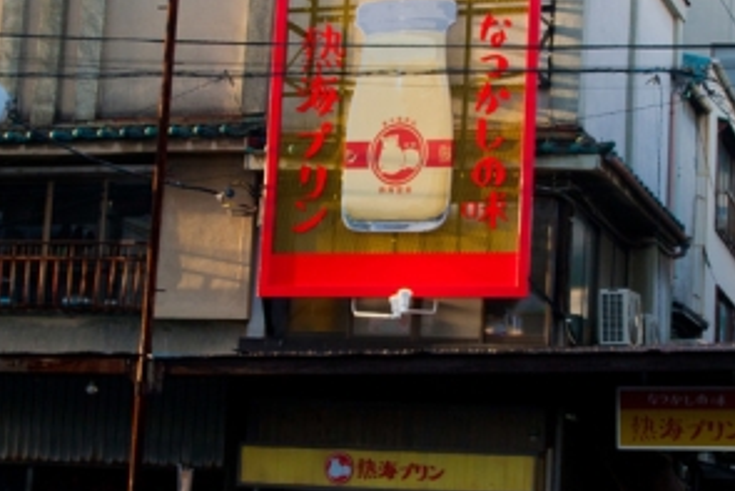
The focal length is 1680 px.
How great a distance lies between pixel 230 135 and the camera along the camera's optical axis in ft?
63.0

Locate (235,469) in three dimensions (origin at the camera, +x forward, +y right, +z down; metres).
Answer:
(18.53, -1.44, 2.44)

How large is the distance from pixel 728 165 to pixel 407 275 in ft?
38.4

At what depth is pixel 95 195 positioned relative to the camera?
20108 millimetres

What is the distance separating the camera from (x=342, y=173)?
1862cm

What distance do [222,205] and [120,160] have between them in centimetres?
138

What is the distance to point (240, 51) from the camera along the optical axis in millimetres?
20088

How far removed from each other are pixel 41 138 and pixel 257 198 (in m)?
2.70

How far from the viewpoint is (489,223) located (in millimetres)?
17964

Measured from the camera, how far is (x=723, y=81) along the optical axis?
26.5 meters

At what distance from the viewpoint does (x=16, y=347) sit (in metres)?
20.1

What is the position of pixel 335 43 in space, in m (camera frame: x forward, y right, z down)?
(18.99, -0.37, -2.28)

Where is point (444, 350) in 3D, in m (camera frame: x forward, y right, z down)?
(16.42, 0.75, 1.02)

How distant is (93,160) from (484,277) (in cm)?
476

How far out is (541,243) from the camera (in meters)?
18.5

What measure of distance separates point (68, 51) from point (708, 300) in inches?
447

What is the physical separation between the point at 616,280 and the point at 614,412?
11.5 ft

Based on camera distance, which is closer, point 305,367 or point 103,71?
point 305,367

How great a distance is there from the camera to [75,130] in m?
19.8
